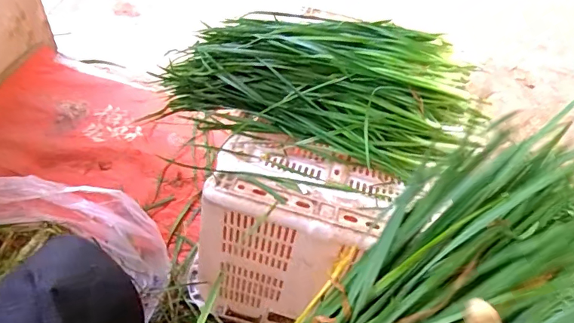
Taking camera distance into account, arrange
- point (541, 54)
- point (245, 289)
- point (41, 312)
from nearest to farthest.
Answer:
1. point (41, 312)
2. point (245, 289)
3. point (541, 54)

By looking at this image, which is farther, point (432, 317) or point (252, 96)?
point (252, 96)

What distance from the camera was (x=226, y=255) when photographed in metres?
0.77

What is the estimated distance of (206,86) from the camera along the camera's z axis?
0.77 metres

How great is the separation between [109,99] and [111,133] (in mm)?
100

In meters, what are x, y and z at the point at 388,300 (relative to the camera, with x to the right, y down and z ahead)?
(0.082, 0.113, 0.363)

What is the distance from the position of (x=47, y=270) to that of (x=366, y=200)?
0.44 meters

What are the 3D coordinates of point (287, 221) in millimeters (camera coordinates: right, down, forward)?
(1, 89, 664)

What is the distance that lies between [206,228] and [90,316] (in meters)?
0.26

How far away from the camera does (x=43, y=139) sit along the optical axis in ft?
3.36

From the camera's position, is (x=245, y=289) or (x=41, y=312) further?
(x=245, y=289)

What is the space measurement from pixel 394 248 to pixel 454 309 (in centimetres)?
6.7

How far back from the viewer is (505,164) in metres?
0.38

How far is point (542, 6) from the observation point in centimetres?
173.4

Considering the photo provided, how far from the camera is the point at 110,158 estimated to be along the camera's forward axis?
1.03 metres

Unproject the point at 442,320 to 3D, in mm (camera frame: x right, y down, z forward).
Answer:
(122, 124, 349)

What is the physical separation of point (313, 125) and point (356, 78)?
0.335 feet

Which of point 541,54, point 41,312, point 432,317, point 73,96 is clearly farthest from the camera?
point 541,54

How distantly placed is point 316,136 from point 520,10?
1.42 meters

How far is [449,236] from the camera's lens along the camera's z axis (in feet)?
1.20

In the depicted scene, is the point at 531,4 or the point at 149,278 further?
the point at 531,4

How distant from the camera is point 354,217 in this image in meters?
0.67

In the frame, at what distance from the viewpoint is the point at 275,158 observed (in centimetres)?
73.5
